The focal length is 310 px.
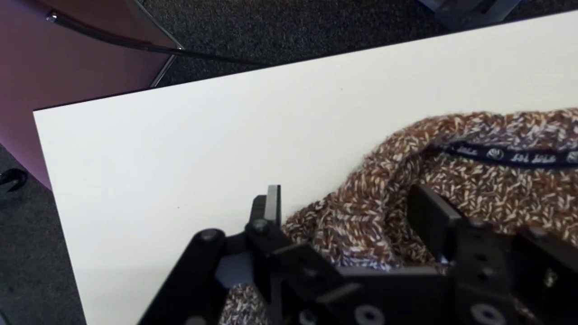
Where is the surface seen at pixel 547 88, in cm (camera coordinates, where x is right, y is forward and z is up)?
(12.7, 14.9, 3.5)

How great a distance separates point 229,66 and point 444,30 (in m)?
0.610

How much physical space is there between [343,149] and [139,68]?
0.504 meters

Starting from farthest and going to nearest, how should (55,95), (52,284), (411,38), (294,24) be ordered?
(52,284)
(294,24)
(411,38)
(55,95)

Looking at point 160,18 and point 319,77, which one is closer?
point 319,77

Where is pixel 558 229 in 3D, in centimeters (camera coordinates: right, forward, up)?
(13.8, 15.6, -3.4)

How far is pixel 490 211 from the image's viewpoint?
0.165 meters

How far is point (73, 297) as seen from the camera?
1.350 meters

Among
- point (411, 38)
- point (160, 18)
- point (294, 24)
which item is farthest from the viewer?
point (160, 18)

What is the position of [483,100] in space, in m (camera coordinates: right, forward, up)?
(0.101, 0.157, 0.031)

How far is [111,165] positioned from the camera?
22.8 centimetres

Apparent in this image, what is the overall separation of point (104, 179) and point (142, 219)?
42mm

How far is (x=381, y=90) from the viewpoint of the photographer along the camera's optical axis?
0.169 m

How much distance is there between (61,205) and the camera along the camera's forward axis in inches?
9.79

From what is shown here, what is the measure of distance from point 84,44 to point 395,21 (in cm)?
72.7

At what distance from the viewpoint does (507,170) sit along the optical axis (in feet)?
0.529

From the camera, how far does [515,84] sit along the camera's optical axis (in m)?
0.152

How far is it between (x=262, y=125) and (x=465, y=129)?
10.8 cm

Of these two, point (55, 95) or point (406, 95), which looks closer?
point (406, 95)

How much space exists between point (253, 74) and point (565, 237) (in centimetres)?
18.6

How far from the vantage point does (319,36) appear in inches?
34.62

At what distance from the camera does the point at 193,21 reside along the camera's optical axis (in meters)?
0.976

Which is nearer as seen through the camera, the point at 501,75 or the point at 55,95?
the point at 501,75
